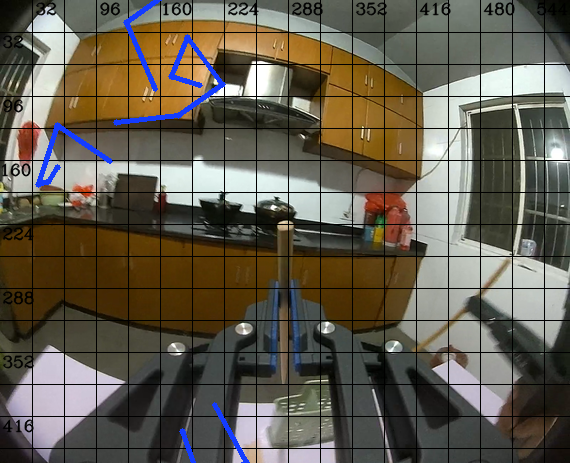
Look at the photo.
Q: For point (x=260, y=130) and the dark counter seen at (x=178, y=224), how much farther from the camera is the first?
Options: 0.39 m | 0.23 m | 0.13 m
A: 0.39 m
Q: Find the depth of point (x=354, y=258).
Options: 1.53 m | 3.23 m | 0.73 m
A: 1.53 m
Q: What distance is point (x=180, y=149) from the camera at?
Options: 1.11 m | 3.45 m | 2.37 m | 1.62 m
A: 1.62 m
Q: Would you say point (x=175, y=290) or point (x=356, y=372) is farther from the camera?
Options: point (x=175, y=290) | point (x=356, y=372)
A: point (x=175, y=290)
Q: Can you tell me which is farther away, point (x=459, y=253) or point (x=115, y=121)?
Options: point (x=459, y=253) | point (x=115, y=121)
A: point (x=459, y=253)
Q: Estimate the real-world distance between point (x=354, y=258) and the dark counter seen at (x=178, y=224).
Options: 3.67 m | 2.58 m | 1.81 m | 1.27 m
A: 1.27 m
